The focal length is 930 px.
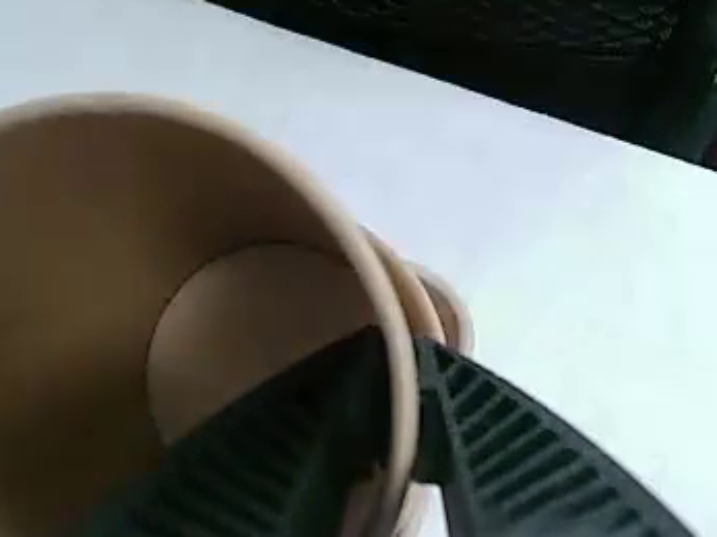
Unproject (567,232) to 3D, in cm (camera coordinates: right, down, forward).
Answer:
(9.3, -1.6, 40.7)

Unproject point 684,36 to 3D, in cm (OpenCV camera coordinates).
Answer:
(24.3, -17.3, 66.7)

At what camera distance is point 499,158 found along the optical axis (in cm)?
43.0

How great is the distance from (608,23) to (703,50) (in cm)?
7.5

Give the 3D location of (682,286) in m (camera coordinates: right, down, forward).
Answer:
(0.141, 0.008, 0.395)

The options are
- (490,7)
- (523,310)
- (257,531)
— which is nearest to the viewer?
(257,531)

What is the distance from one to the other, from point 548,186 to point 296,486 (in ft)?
1.112

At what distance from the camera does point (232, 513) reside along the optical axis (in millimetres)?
98

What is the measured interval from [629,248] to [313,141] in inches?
5.94

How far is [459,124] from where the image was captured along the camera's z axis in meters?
0.440

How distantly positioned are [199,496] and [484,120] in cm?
36.4

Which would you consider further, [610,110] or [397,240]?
[610,110]

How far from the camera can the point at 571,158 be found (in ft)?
1.424

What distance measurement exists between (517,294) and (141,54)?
21.2 cm

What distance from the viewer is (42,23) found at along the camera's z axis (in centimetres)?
45.5

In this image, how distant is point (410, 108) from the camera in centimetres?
44.3

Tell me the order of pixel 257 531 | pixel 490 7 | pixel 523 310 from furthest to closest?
pixel 490 7 > pixel 523 310 > pixel 257 531

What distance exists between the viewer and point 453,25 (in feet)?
2.447

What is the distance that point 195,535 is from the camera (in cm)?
9.5

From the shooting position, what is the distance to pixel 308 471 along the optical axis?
104 mm

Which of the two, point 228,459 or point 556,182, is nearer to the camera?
point 228,459

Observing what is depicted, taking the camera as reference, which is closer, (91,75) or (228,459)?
(228,459)

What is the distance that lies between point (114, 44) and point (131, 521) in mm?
389
